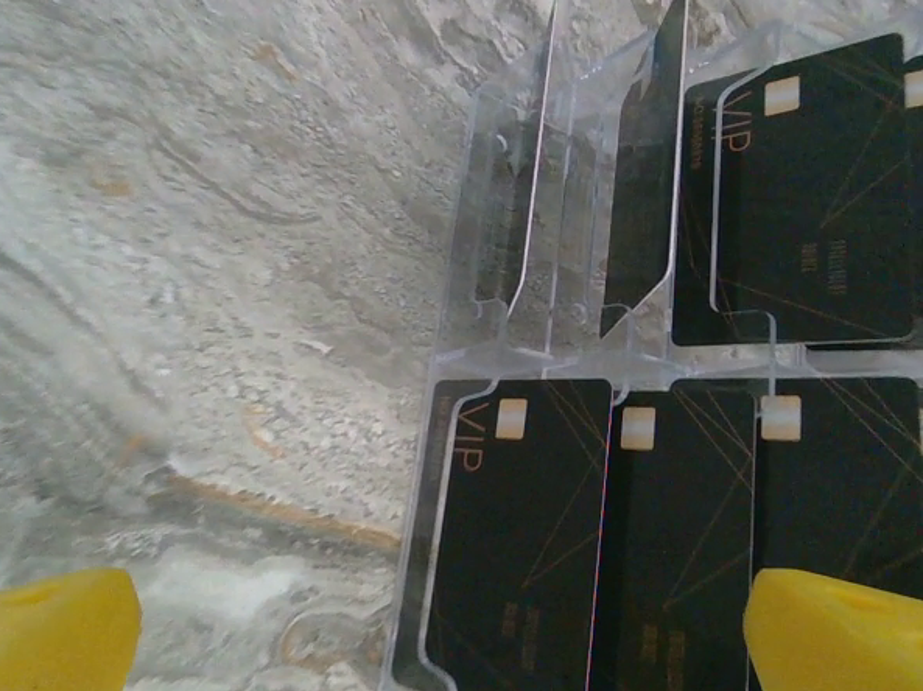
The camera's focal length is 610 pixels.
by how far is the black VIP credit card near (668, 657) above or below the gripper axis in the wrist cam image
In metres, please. The up/down move of the end effector in its own frame that lines it up with the black VIP credit card near (668, 657) is 0.047 m down.
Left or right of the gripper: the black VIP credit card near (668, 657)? From the hand's current position, the black VIP credit card near (668, 657) is to the right.
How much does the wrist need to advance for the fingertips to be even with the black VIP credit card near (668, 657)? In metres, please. Moving straight along its axis, the tool tip reaches the level of the black VIP credit card near (668, 657) after 0.029 m.
